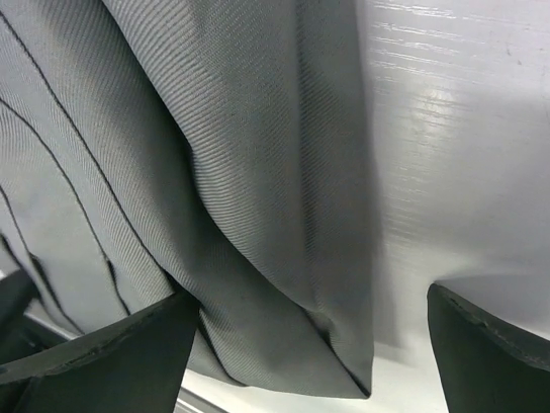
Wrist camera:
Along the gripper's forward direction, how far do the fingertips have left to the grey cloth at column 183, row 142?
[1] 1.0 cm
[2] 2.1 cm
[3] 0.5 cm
2
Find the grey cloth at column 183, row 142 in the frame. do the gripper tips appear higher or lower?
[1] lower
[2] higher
1
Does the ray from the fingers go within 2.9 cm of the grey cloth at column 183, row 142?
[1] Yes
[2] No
2
